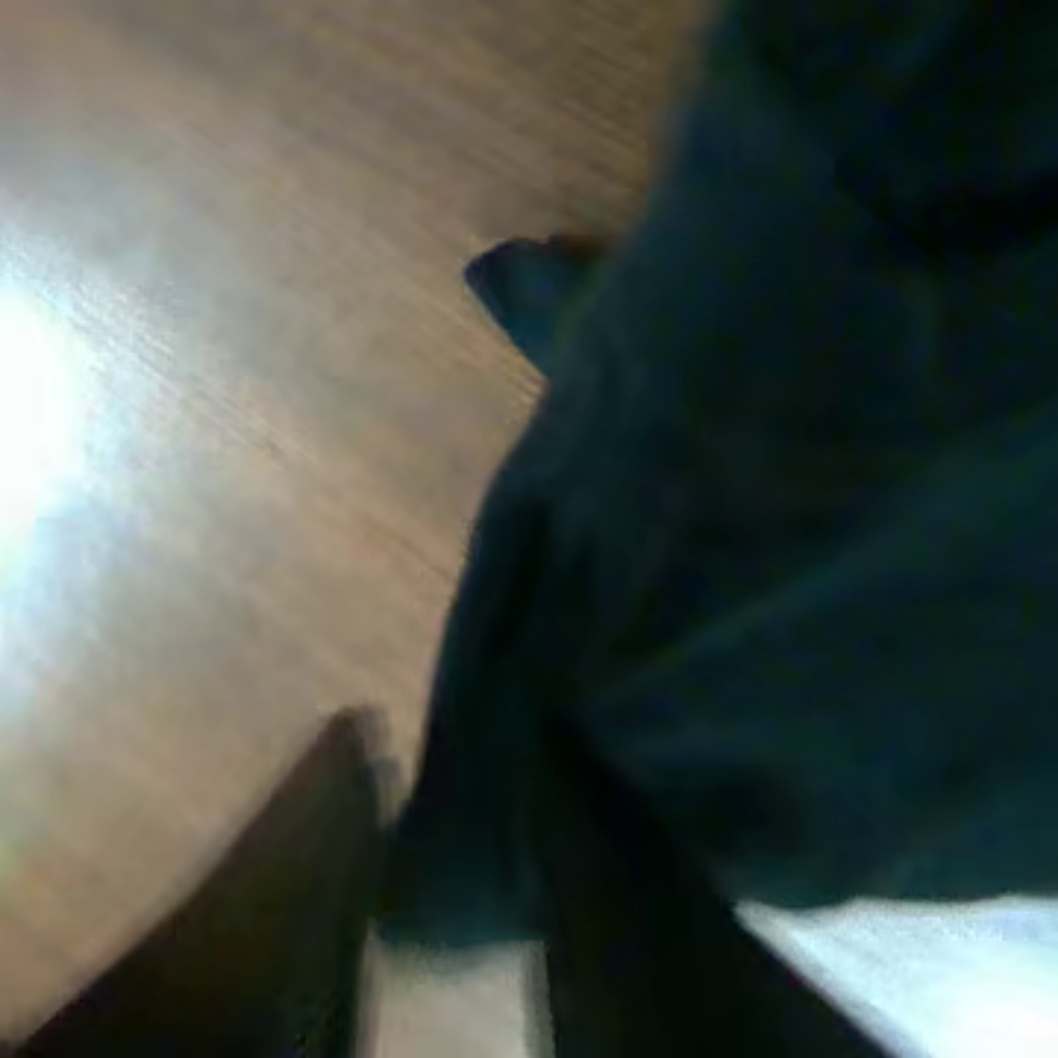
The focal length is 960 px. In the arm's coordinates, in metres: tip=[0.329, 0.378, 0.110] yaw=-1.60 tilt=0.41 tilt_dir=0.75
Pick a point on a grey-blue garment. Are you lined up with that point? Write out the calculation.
Grey-blue garment: pixel (933, 571)
Spot straight below the gripper: (601, 634)
Error right in the picture: about 0.060 m
Error up in the picture: about 0.016 m
Picture right, in the arm's axes = (cos(yaw), sin(yaw)) = (cos(-1.60), sin(-1.60)) = (-0.029, -1.000)
Picture up, in the arm's axes = (-sin(yaw), cos(yaw)) = (1.000, -0.029)
Move = error right * picture right + error up * picture up = 0.060 * (-0.029, -1.000) + 0.016 * (1.000, -0.029) = (0.014, -0.060) m
New position = tip + move = (0.329, 0.378) + (0.014, -0.060) = (0.343, 0.318) m
Length of the move = sqrt(0.014^2 + (-0.060)^2) = 0.062 m
Lined up (within 0.02 m)? 0.062 >= 0.02, so no
